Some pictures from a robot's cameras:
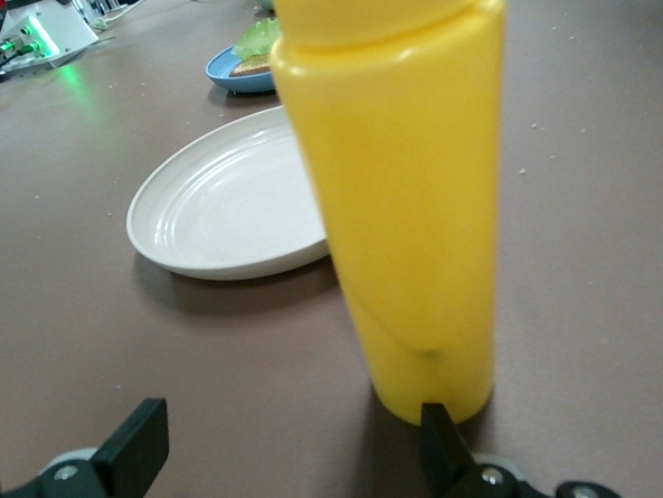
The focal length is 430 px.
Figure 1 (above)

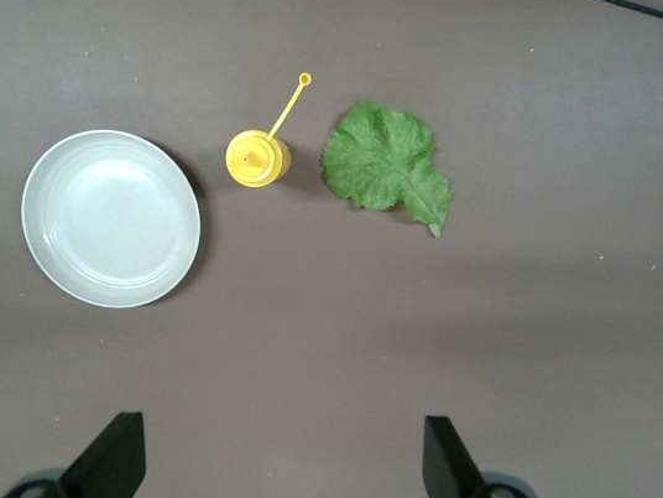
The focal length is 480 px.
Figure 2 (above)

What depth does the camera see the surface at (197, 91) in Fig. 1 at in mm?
roughly 547mm
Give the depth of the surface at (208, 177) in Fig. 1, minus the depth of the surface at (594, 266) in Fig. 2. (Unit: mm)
-235mm
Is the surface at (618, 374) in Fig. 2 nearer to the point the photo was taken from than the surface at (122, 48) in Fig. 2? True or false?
false
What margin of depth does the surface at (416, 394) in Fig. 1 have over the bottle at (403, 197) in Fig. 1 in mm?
roughly 51mm
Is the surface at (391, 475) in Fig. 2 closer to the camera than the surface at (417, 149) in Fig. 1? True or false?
false
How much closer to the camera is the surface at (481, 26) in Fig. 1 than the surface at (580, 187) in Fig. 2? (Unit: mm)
475mm
